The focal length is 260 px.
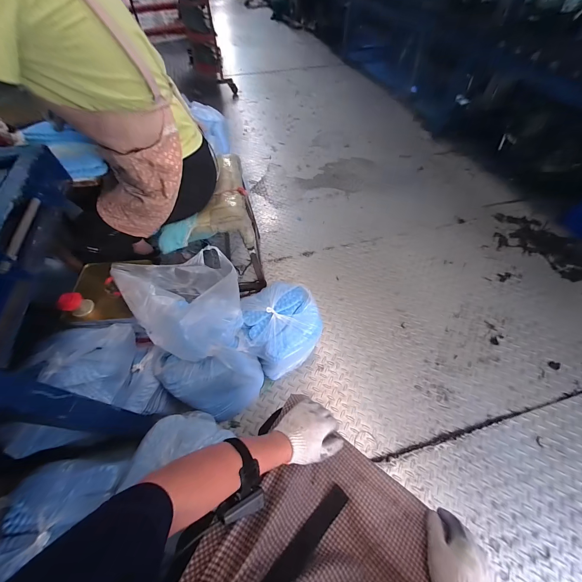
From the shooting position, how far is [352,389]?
1.02m

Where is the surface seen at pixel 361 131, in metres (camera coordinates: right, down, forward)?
(0.604, -1.372, 2.211)

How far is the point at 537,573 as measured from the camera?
75.0cm

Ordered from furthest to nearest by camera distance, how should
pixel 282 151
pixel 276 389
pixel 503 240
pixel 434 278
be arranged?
1. pixel 282 151
2. pixel 503 240
3. pixel 434 278
4. pixel 276 389

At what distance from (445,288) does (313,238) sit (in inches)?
29.05

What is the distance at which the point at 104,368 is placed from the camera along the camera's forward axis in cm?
78.9

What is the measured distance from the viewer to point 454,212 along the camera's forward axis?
5.418 feet

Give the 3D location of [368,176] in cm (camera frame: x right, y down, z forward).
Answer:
(55.0, -80.7, 182.1)

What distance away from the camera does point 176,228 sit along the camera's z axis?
81.2cm

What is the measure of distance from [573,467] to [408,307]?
75.4cm

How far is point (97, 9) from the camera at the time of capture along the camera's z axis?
483 mm

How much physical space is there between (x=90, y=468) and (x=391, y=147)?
2.50 meters

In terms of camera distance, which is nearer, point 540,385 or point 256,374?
point 256,374

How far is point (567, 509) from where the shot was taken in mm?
831

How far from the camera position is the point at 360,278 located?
131.4 centimetres

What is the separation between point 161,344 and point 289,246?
87.9 centimetres

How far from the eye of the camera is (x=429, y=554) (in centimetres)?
41.6

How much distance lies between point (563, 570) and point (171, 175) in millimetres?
1589

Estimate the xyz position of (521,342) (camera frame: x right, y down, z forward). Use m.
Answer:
(1.033, 0.230, 1.155)

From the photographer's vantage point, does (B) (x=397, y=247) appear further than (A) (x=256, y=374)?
Yes

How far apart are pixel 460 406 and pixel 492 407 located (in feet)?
0.39

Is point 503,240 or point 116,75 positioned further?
point 503,240

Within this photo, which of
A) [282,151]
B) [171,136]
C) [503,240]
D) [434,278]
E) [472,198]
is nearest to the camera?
[171,136]
